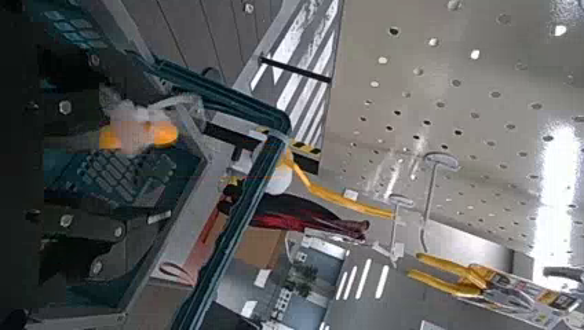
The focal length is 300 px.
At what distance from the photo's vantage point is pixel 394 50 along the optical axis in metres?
0.224

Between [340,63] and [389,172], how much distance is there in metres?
0.189

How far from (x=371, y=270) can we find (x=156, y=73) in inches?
182.49

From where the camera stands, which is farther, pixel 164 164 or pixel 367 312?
pixel 367 312

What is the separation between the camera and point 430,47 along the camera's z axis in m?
0.210

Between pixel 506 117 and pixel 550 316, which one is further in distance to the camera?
pixel 550 316

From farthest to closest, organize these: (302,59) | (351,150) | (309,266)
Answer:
(309,266) → (302,59) → (351,150)

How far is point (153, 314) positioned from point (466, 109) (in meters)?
0.779

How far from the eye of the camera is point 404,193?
1.430ft

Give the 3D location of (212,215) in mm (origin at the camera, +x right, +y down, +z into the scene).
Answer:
(-747, 432, 2754)

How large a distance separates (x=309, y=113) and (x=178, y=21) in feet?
12.609

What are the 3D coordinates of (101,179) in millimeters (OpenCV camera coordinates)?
(-223, 13, 344)

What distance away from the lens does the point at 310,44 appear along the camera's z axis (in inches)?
137.01

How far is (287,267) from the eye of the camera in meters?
5.433

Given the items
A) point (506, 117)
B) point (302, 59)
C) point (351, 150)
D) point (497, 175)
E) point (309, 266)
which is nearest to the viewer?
point (506, 117)

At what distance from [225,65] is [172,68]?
0.436 meters

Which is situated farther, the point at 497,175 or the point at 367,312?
the point at 367,312

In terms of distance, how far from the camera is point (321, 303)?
500.1 cm

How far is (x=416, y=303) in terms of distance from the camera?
350.1 cm

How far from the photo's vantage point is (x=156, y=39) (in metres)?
0.422

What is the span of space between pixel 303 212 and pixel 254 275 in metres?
5.076

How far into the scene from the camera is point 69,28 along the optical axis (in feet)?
0.684

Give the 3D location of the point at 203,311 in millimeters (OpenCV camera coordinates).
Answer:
(-49, 78, 162)
